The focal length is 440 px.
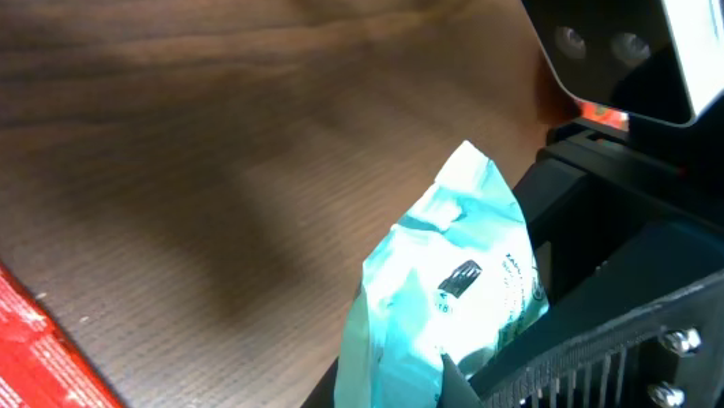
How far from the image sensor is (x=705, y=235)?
0.092m

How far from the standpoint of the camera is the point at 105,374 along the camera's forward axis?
7.20 inches

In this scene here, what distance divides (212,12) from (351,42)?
0.280 ft

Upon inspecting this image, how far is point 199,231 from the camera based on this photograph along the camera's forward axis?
0.213 metres

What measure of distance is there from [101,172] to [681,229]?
0.208 m

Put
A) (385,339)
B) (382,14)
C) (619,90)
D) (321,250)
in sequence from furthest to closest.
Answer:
(382,14) → (321,250) → (619,90) → (385,339)

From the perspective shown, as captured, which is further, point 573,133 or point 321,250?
point 321,250

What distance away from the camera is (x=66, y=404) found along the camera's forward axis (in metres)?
0.166

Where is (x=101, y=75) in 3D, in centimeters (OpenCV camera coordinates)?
(-11.3, -5.6, 20.0)

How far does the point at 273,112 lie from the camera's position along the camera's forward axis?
244 millimetres

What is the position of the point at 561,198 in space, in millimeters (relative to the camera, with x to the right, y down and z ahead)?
(57, -2, 123)

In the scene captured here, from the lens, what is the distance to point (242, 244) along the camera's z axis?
0.732ft

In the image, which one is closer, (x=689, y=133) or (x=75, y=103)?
(x=689, y=133)

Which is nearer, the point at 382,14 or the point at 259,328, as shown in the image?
the point at 259,328

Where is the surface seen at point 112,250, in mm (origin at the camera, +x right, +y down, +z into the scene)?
(-105, 20, 191)

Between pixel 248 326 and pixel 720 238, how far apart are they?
192 mm

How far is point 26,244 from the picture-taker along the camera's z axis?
0.176m

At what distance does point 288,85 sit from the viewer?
0.828 feet

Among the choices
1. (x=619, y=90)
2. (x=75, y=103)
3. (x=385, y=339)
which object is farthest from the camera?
(x=75, y=103)

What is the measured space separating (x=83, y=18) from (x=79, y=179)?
71mm

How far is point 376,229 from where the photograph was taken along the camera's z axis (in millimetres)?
272

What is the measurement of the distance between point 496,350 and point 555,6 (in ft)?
0.258

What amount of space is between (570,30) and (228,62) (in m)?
0.182
